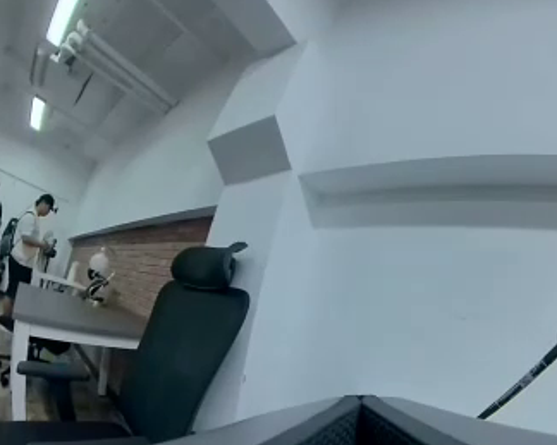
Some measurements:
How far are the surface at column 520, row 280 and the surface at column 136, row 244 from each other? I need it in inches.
104.0
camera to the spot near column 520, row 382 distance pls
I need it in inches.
5.9
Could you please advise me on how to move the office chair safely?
Hold it firmly by the backrest and roll it slowly, keeping clear of the desk.
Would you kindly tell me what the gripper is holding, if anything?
Nothing that can be seen.
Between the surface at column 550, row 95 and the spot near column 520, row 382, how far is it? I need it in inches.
34.6
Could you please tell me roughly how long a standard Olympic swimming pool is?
50 metres long.
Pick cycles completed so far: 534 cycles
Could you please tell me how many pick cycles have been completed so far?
So far, 534 cycles have been completed.
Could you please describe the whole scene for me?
This is a tilted view of an indoor room with white walls, a section of brick wall and bright ceiling lights. A dark chair with a headrest stands beside a desk on the left. Further back, a person in a cap and a light shirt is standing and looking down.
